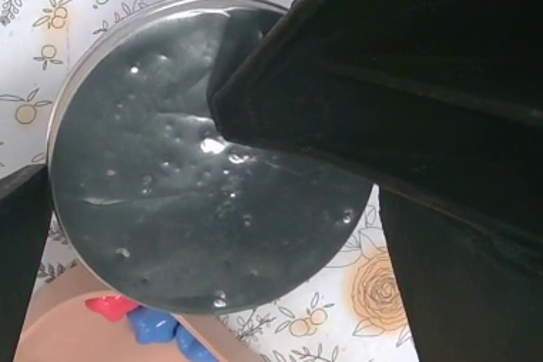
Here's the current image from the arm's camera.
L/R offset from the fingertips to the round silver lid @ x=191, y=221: 0.006 m to the left
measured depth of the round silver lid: 0.139 m
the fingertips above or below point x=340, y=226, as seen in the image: above
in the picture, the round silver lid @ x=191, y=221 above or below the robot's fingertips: below
